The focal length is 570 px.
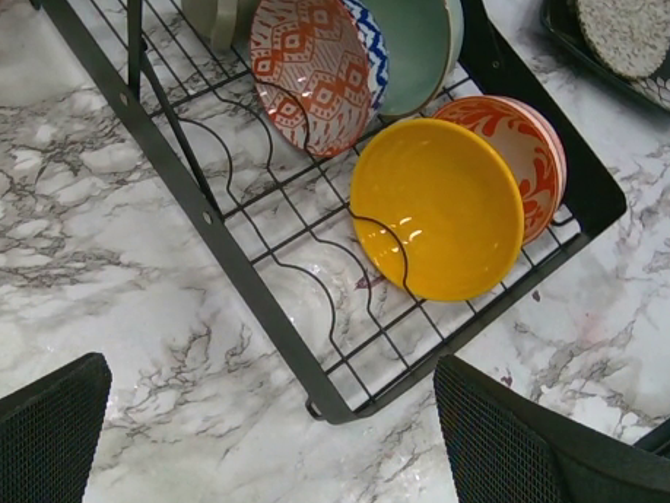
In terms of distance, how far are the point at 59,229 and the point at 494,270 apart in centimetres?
29.0

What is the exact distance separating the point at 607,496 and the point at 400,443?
35.0 centimetres

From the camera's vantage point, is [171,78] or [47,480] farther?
[171,78]

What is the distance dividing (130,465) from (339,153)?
0.254 m

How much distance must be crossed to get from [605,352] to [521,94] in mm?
222

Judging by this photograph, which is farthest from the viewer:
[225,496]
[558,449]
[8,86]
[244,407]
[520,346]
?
[520,346]

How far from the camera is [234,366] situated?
381 millimetres

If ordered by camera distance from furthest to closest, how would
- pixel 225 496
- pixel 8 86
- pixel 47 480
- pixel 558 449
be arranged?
pixel 8 86, pixel 225 496, pixel 47 480, pixel 558 449

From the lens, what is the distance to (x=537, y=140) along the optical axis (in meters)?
0.376

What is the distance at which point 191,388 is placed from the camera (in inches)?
14.45

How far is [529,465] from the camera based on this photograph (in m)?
0.089

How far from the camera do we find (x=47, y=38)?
16.59 inches

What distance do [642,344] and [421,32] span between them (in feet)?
1.048

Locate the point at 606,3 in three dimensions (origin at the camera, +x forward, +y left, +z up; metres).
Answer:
(0.604, -0.269, 0.246)

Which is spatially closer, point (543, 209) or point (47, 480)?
point (47, 480)

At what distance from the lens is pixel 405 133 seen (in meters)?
0.380

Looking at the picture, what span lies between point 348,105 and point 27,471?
1.179ft

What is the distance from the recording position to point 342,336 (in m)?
0.413

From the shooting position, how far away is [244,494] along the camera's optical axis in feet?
1.163

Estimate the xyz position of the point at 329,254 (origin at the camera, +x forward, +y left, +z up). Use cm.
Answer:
(43.2, 0.5, -0.3)

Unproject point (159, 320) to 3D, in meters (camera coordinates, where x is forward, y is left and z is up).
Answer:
(0.376, 0.118, -0.046)

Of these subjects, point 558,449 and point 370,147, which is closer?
point 558,449

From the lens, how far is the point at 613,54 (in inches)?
22.77
